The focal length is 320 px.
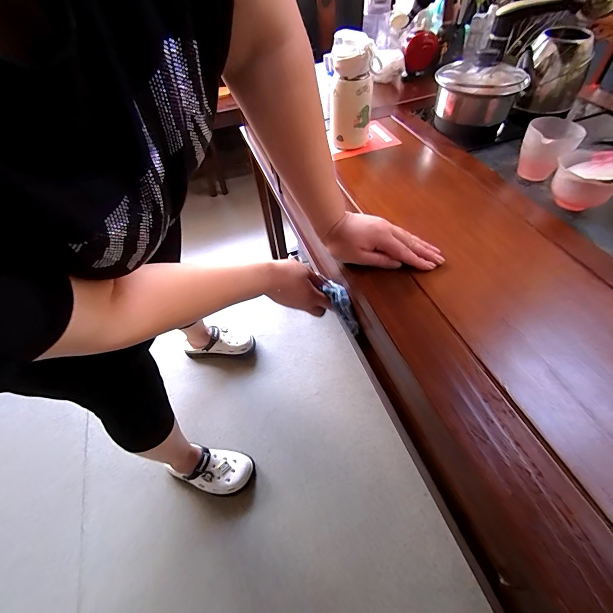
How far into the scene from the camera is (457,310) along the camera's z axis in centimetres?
39.6

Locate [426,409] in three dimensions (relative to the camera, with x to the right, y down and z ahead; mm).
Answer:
(140, 118, 371)

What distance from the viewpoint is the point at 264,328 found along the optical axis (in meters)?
1.216

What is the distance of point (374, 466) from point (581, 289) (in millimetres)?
721

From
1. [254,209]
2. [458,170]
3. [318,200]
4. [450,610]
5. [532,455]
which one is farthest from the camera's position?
[254,209]

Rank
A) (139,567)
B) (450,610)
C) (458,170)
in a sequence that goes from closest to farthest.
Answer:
(458,170) → (450,610) → (139,567)

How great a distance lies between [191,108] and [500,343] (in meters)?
0.391

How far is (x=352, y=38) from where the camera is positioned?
1.665ft

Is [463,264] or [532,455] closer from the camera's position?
[532,455]

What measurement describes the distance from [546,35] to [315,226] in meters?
0.609

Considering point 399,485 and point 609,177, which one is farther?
point 399,485

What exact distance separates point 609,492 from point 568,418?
0.203ft

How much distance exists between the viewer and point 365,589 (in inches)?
30.62

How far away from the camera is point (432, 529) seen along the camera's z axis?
0.826 m

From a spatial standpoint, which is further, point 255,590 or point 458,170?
point 255,590

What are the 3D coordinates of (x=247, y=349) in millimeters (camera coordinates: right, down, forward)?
(-211, 149, 1139)

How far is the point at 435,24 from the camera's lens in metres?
0.787

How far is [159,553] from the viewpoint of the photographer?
0.849 metres

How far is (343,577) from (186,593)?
1.269ft

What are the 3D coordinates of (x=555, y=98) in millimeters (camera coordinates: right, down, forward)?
(504, -422, 625)

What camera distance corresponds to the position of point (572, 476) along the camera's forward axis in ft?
0.947

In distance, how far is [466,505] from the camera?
35.5 centimetres

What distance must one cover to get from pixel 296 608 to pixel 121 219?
0.955m
